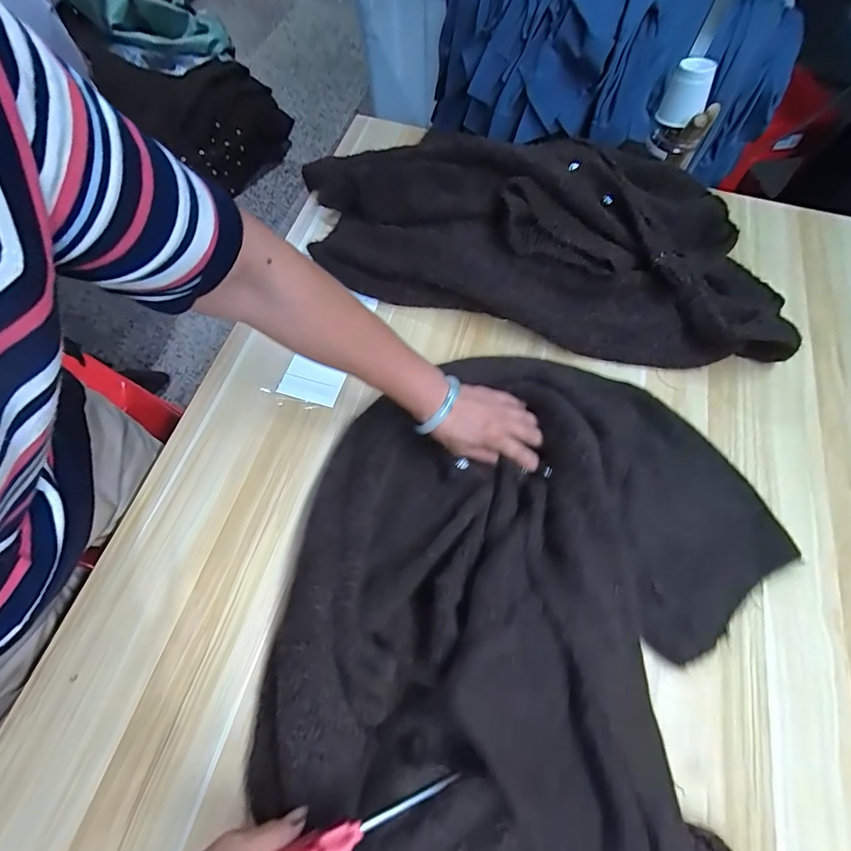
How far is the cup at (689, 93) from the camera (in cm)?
62.9
